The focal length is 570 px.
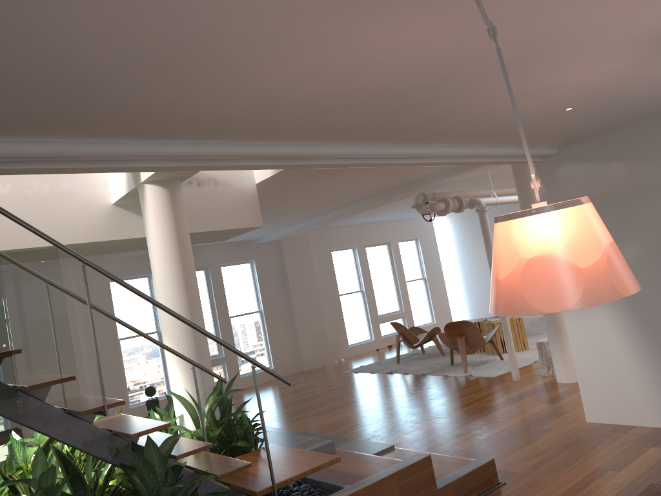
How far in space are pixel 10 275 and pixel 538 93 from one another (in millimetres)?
4034

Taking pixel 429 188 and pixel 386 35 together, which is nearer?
pixel 386 35

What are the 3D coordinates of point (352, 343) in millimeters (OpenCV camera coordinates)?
(483, 2063, 12406)

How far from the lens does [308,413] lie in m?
7.37

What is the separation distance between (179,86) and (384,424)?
4.81 metres

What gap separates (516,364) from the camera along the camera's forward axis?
6973mm

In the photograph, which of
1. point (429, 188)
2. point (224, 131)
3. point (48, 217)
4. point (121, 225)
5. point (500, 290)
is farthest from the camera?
point (429, 188)

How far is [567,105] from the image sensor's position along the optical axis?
137 inches

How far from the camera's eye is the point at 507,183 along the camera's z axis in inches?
409

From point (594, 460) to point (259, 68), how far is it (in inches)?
141

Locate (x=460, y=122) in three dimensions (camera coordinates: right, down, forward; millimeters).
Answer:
(772, -745, 3396)

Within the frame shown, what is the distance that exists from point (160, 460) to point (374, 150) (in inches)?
82.6

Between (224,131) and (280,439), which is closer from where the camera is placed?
(224,131)

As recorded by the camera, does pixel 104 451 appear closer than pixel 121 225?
Yes

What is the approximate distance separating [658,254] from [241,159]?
3.22 m

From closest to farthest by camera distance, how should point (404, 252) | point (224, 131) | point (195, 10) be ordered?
point (195, 10) → point (224, 131) → point (404, 252)

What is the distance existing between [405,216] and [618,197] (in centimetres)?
856

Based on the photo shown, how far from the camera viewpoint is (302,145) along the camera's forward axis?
3192mm

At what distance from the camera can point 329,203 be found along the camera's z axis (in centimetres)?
817

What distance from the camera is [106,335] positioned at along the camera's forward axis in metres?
9.27

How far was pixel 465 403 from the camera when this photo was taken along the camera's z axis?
630 cm

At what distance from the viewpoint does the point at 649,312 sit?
439cm

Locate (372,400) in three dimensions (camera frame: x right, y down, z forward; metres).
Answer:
(0.55, 1.97, 7.42)
